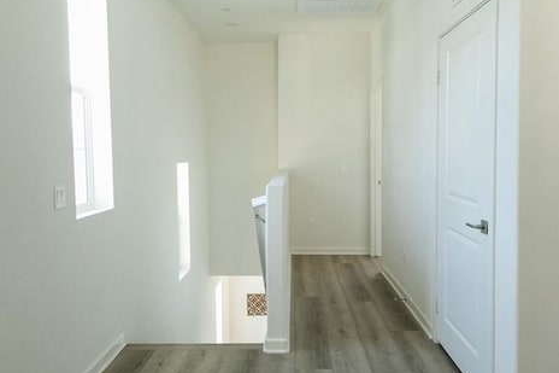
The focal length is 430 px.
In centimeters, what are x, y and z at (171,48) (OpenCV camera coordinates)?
(-117, -150, 472)

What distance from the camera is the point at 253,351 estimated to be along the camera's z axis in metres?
3.06

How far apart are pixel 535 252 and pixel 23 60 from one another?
2.56 meters

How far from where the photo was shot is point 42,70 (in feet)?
7.31

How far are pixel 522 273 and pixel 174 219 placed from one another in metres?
3.64

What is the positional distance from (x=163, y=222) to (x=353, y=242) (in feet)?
9.05

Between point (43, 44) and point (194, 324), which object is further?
point (194, 324)

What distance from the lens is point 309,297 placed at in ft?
13.9

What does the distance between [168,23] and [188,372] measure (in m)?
3.44

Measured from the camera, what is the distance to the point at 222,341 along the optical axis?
25.3ft

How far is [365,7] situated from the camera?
15.2ft

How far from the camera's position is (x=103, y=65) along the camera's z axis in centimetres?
305

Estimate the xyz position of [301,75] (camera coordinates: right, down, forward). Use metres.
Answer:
(0.31, -1.53, 5.94)

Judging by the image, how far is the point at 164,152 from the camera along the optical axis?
4.46 meters

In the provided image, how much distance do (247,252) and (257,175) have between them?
1182mm

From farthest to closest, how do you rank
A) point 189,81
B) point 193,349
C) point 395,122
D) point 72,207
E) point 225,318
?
point 225,318, point 189,81, point 395,122, point 193,349, point 72,207

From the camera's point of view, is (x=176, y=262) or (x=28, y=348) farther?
(x=176, y=262)

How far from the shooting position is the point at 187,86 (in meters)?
5.39

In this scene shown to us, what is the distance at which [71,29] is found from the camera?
2.80 metres

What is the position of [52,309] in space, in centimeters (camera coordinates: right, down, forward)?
(-119, 64, 233)

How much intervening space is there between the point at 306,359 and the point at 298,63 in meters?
4.13

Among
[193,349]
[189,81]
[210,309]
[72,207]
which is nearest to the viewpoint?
[72,207]

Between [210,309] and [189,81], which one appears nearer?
[189,81]
